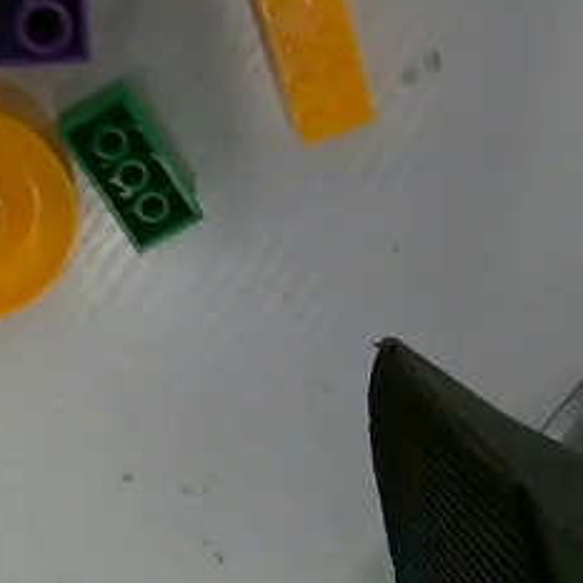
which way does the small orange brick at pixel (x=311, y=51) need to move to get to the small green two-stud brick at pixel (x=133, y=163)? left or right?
left
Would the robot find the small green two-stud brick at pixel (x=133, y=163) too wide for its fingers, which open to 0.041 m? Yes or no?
no
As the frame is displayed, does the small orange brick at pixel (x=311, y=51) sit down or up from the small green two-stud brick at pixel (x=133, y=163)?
up
